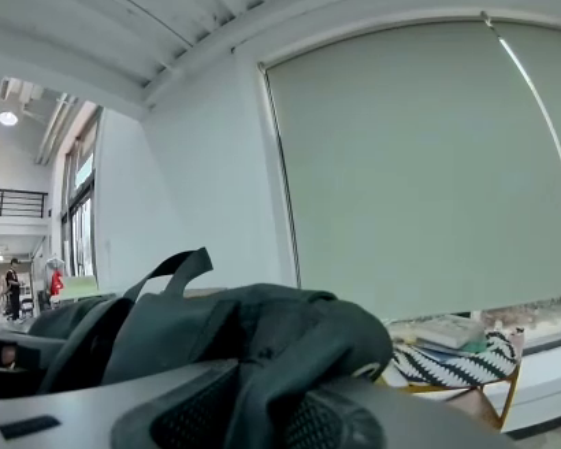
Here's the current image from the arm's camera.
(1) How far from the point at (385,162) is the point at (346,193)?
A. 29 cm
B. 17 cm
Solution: A
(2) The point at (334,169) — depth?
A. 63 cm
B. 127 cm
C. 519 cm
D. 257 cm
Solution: B
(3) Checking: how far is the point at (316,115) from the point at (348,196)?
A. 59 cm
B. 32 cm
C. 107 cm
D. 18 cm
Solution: A
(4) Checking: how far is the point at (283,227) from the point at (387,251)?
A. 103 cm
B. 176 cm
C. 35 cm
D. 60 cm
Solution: D
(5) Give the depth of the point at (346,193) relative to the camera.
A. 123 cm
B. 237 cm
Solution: A
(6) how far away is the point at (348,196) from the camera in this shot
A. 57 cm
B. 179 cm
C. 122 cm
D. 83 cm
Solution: C
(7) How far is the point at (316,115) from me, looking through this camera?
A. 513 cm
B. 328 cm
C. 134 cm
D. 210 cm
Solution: C
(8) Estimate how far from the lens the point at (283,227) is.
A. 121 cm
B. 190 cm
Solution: A
